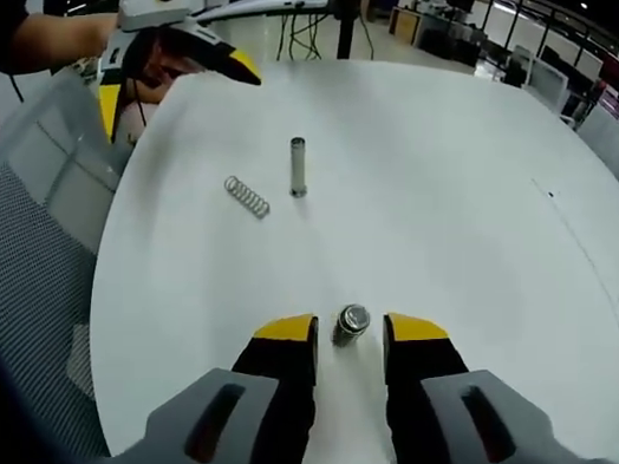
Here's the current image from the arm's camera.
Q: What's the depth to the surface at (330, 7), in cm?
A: Roughly 34.7 cm.
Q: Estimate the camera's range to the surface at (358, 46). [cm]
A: Approximately 289.4 cm.
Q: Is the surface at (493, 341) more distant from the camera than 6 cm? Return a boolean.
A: True
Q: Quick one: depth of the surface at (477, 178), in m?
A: Close to 0.253 m.
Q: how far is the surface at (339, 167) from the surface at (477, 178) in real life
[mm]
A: I'd say 175 mm.
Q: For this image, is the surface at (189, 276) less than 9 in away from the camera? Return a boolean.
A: True
